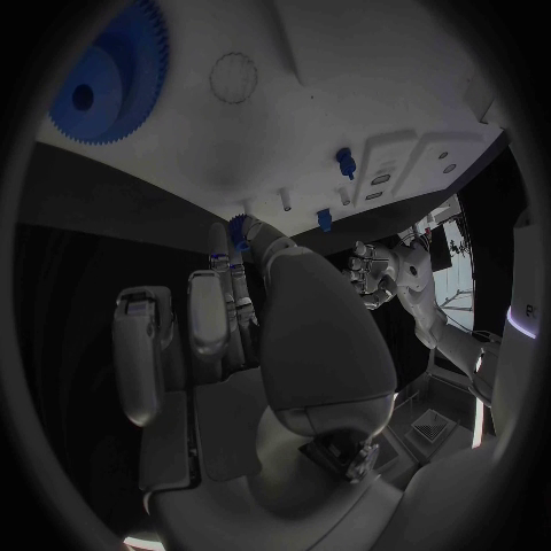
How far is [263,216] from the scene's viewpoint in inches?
8.03

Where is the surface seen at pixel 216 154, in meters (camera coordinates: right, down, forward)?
(-0.039, -0.069, 0.094)

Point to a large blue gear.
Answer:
(109, 75)

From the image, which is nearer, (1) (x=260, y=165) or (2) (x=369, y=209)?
(1) (x=260, y=165)

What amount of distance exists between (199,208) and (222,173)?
5.0 centimetres

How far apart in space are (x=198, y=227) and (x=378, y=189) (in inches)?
9.53

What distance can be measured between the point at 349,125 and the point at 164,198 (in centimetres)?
16.2

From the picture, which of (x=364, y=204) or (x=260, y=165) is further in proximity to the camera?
(x=364, y=204)

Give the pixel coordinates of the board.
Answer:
[379, 80]

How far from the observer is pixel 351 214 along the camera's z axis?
0.257m

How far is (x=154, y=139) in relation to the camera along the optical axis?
0.064 m

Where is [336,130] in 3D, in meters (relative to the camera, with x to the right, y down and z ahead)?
(0.050, -0.088, 0.091)

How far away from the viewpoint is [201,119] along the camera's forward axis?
0.220 feet

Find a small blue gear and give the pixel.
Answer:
(238, 227)

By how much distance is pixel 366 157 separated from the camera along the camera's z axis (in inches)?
4.46

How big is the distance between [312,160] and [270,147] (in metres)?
0.043

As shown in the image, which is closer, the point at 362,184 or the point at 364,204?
the point at 362,184

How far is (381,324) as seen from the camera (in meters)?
1.034

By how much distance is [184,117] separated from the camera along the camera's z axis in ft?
0.202

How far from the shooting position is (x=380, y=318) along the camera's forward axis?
1.035 m
